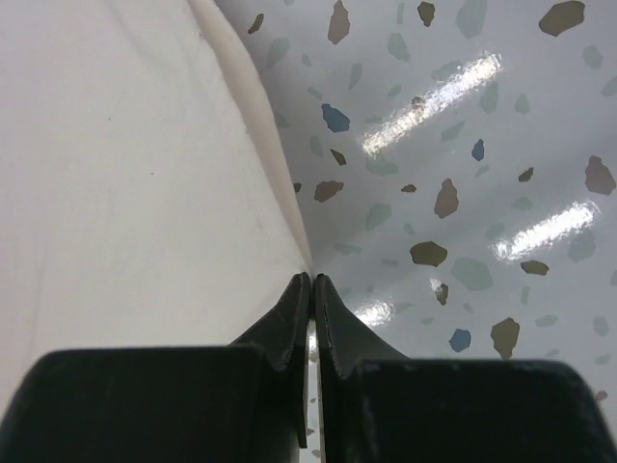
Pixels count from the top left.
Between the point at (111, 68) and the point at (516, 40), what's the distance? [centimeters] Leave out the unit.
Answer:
22.9
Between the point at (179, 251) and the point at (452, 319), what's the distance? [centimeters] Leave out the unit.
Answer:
17.9
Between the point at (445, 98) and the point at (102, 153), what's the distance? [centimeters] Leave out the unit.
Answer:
22.1
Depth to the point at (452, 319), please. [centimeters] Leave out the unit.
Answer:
23.2
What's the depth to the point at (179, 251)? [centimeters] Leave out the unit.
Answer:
24.9
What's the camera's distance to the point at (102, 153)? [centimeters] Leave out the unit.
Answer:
25.4
